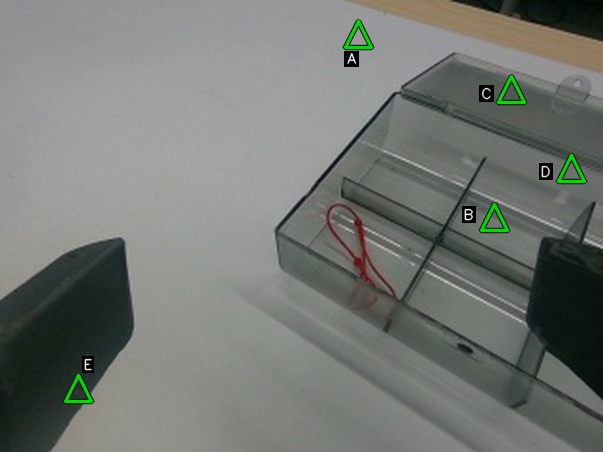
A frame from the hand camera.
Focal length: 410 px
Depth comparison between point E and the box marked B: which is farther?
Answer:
box marked B
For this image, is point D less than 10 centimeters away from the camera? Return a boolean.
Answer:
False
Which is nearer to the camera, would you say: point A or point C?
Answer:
point C
